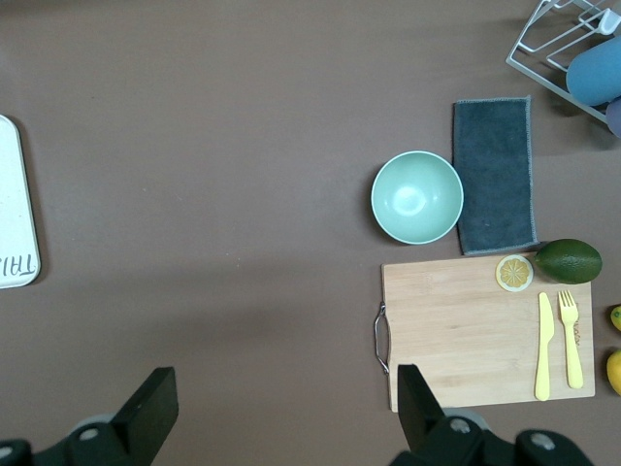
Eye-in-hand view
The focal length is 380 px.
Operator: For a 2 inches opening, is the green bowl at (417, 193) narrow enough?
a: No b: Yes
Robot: a
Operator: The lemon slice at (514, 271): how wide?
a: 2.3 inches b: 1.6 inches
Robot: a
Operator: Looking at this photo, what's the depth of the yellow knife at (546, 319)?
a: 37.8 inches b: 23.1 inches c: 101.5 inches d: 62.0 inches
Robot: b
